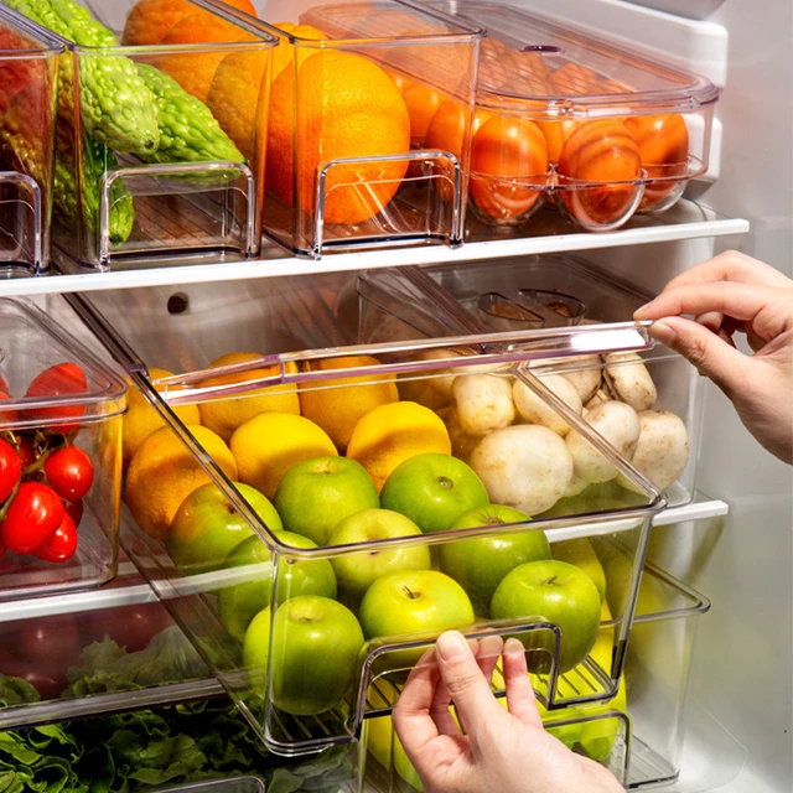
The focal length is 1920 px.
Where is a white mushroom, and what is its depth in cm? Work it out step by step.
Pixel: (523, 467)
Edges: (472, 452), (569, 481)
Span in the image = sqrt((569 - 472)^2 + (481 - 452)^2) = 101 px
True span ≈ 6.0 cm
Depth = focal length * true span / span in the image = 1920 * 6.0 / 101 = 114.1 cm
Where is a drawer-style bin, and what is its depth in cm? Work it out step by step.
Pixel: (368, 533)
Edges: (130, 508), (636, 563)
Span in the image = sqrt((636 - 130)^2 + (563 - 508)^2) = 509 px
True span ≈ 28.4 cm
Depth = focal length * true span / span in the image = 1920 * 28.4 / 509 = 107.1 cm
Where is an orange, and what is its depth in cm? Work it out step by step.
Pixel: (337, 133)
Edges: (328, 50), (346, 222)
Span in the image = sqrt((346 - 328)^2 + (222 - 50)^2) = 173 px
True span ≈ 10.1 cm
Depth = focal length * true span / span in the image = 1920 * 10.1 / 173 = 112.1 cm
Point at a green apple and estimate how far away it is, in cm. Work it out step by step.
Pixel: (304, 654)
Edges: (255, 692), (353, 615)
Span in the image = sqrt((353 - 255)^2 + (692 - 615)^2) = 125 px
True span ≈ 6.6 cm
Depth = focal length * true span / span in the image = 1920 * 6.6 / 125 = 101.4 cm
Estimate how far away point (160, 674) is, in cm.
120.8
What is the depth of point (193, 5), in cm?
115.8
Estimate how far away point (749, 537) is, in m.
1.345
